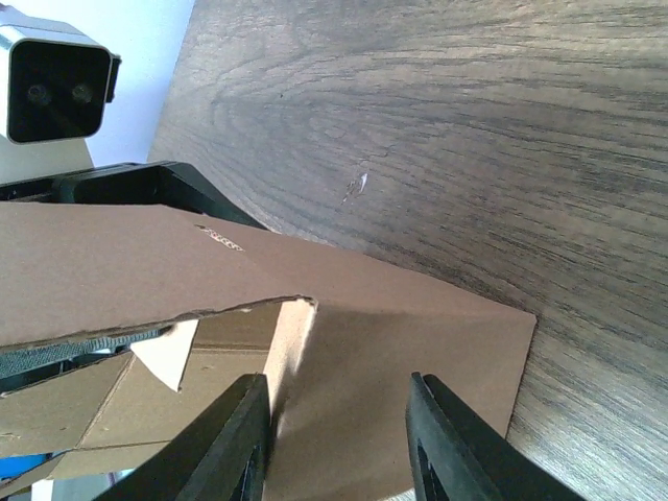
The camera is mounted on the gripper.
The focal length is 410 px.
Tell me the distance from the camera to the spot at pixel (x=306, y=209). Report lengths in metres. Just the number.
0.280
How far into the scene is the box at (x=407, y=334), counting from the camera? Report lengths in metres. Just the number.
0.102
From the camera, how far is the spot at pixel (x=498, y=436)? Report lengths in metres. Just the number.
0.064
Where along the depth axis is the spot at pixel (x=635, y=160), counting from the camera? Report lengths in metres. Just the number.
0.137
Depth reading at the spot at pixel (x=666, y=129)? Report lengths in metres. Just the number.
0.132
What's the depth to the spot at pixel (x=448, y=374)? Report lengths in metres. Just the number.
0.118
